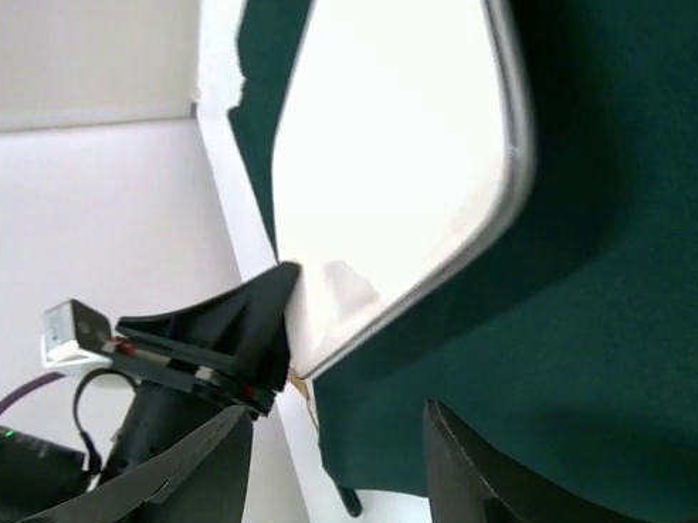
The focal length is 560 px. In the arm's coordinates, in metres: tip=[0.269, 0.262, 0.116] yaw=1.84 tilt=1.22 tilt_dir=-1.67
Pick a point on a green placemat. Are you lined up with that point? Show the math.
Green placemat: at (623, 345)
Spot straight below the gripper: (588, 351)
Gap right in the image ≈ 0.012 m
Gap up in the image ≈ 0.008 m
Image right, in the arm's axes = (cos(yaw), sin(yaw)) = (cos(1.84), sin(1.84)) = (-0.266, 0.964)
Image up, in the arm's axes = (-sin(yaw), cos(yaw)) = (-0.964, -0.266)
Move = gap right * image right + gap up * image up = 0.012 * (-0.266, 0.964) + 0.008 * (-0.964, -0.266) = (-0.011, 0.009) m
New position = tip + move = (0.269, 0.262) + (-0.011, 0.009) = (0.258, 0.271) m
Distance to move = sqrt((-0.011)^2 + 0.009^2) = 0.014 m
Lined up (within 0.02 m)? 0.014 < 0.02, so yes
